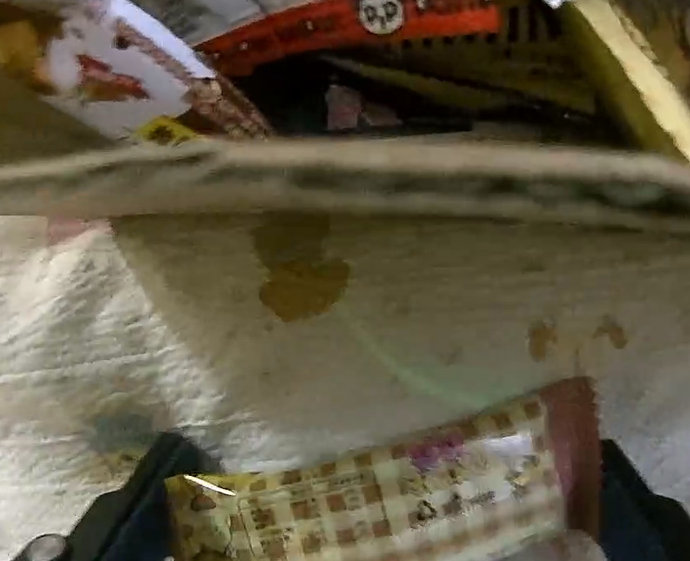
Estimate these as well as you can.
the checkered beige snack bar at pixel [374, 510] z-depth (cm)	8.9
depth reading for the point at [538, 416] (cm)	9.1
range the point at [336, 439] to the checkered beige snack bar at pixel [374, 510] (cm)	1.5
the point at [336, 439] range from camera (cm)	9.5
